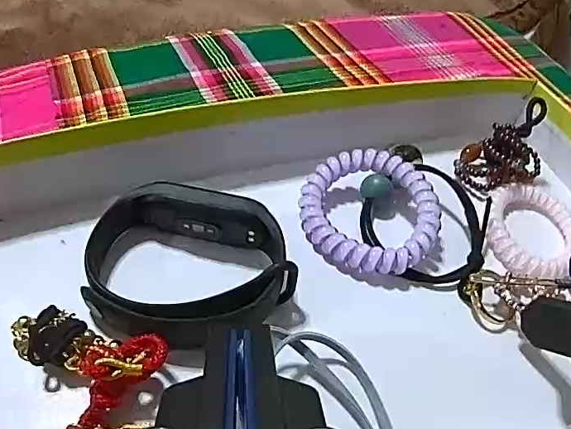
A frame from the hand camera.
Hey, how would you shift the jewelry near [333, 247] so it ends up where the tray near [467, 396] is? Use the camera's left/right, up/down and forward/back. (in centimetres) Right 4 cm, down 5 cm and back 3 cm.
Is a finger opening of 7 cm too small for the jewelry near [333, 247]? No.
